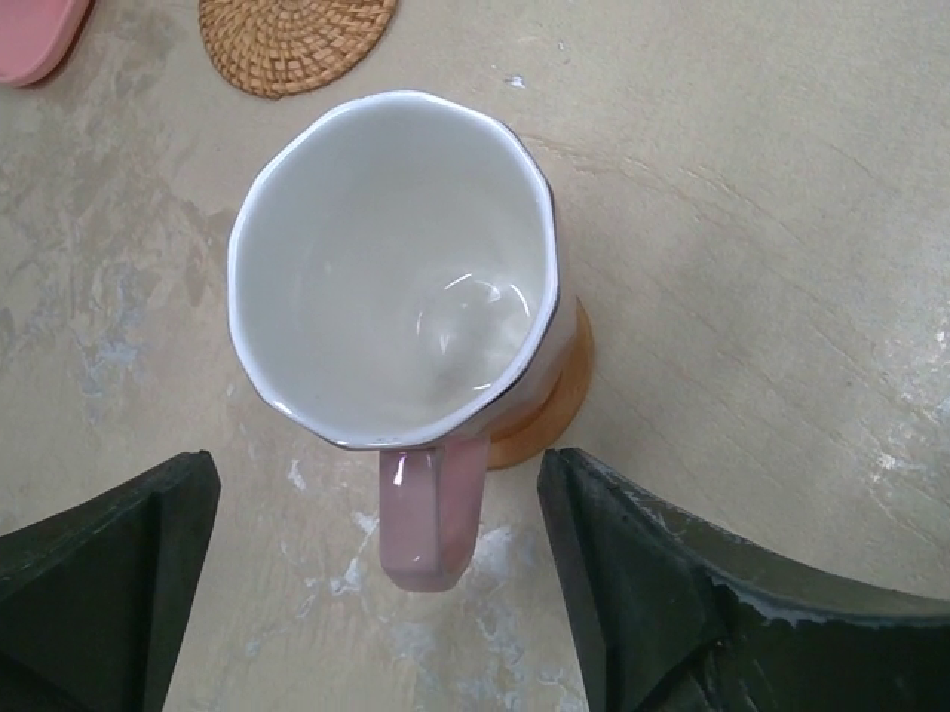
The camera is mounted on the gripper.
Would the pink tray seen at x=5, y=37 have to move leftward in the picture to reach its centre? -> no
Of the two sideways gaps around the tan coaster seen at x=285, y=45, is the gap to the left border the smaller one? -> yes
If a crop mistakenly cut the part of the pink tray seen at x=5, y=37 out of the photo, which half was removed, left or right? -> left
